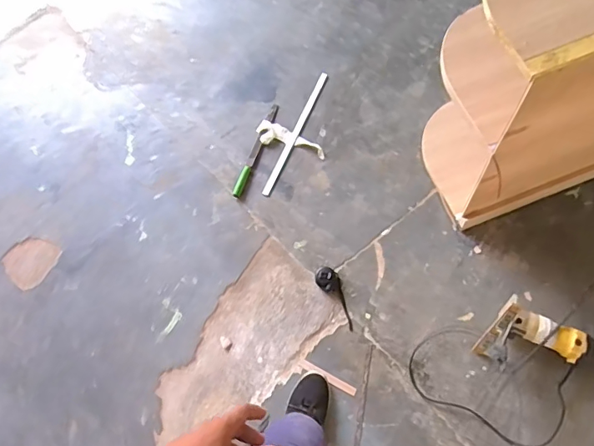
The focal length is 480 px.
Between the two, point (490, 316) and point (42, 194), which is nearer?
point (490, 316)

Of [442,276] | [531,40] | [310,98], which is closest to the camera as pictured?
[531,40]

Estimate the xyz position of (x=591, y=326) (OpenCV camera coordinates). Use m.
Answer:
(0.772, 0.273, 1.255)

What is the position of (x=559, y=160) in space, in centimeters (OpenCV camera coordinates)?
(67.4, -16.0, 122.9)

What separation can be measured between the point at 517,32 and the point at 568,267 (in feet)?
2.595

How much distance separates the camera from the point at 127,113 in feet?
5.916

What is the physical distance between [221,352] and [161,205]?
1.804ft

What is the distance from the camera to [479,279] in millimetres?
1366

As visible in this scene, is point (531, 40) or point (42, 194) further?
point (42, 194)

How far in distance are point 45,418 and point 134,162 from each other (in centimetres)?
85.0

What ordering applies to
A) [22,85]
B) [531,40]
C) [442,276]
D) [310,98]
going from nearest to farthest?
[531,40], [442,276], [310,98], [22,85]

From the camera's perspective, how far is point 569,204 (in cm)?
139.8

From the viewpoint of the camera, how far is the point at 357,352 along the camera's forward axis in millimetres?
1308

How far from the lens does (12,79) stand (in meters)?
2.023

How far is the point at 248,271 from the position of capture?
4.823 ft

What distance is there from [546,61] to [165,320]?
46.07 inches

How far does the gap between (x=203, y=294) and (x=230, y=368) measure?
0.782 feet

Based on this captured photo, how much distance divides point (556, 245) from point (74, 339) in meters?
1.439

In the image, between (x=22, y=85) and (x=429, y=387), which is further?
(x=22, y=85)

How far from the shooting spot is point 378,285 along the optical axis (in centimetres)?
137.4

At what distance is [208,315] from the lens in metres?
1.416

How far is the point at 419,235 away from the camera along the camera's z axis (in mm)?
1422

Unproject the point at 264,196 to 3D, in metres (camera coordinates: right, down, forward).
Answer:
(-0.104, -0.085, 1.547)
